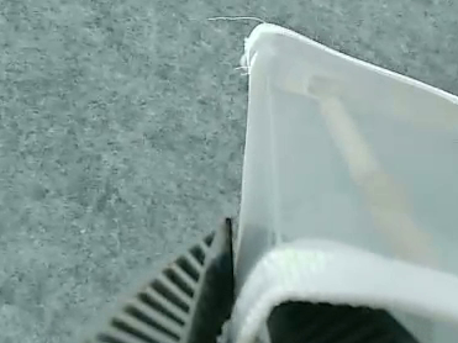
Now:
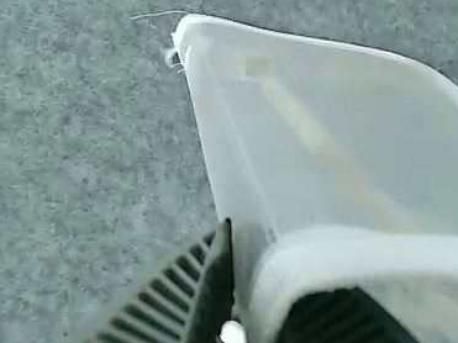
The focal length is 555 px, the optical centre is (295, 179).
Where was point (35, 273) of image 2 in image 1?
hidden
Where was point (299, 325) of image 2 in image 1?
on the gripper
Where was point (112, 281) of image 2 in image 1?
hidden
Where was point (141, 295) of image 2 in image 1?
on the gripper
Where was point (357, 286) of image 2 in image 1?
on the gripper
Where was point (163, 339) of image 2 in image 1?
on the gripper
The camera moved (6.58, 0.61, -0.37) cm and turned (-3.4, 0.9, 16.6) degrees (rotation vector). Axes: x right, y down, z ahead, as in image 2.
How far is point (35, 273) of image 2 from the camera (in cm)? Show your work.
Match in image 1: hidden, so can't triangulate
Depth ≈ 24.9 cm
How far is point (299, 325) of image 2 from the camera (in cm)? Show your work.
Match in image 1: it moves with the camera, so can't triangulate
Depth ≈ 9.8 cm
